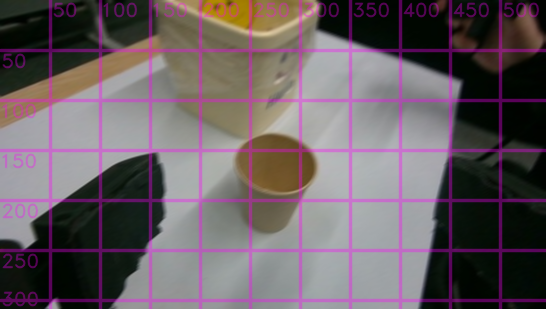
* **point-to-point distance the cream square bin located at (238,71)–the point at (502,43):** 36 cm
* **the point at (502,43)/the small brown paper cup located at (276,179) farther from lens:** the point at (502,43)
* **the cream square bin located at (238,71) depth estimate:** 30 cm
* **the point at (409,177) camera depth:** 37 cm
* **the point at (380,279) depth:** 27 cm
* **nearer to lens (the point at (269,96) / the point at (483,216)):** the point at (483,216)
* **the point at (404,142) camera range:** 41 cm
